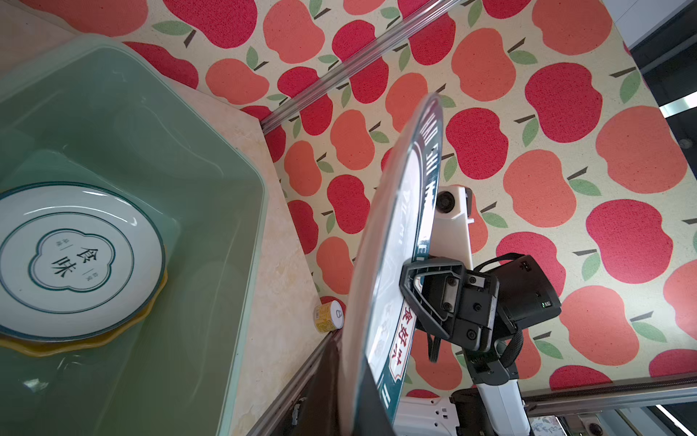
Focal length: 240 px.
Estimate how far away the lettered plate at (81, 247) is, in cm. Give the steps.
True span ≈ 17.8 cm
Opposite edges: (82, 184), (82, 338)
Apparent span = 338 - 184 = 154 px
Depth = focal length · true span / apparent span = 240 · 17.8 / 154 = 27.7 cm
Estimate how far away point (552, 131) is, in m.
0.608
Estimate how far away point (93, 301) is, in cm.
29.5
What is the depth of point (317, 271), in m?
0.865
